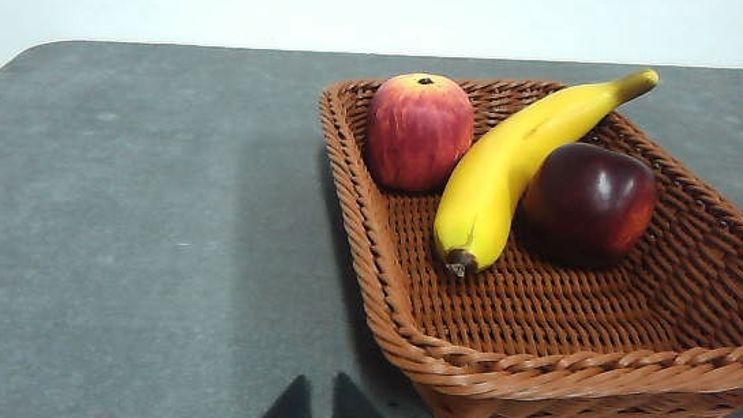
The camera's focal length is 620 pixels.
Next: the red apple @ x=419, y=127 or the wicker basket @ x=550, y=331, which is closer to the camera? wicker basket
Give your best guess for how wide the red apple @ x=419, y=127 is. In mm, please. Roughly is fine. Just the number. 65
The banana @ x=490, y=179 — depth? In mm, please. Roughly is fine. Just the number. 353
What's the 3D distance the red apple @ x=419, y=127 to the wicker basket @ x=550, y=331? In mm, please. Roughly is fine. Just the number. 146
